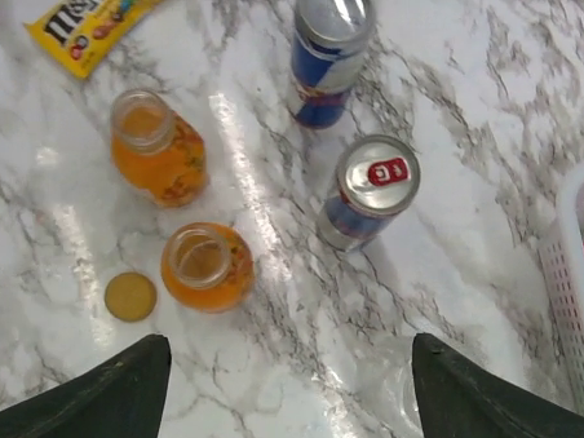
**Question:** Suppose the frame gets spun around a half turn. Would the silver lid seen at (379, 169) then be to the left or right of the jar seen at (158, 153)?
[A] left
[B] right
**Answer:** A

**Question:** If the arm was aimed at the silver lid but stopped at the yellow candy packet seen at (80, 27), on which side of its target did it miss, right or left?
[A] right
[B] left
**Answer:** B

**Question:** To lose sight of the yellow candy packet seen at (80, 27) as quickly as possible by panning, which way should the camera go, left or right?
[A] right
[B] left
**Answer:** A

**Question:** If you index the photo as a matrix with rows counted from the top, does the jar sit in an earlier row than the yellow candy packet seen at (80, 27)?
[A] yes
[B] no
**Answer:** B

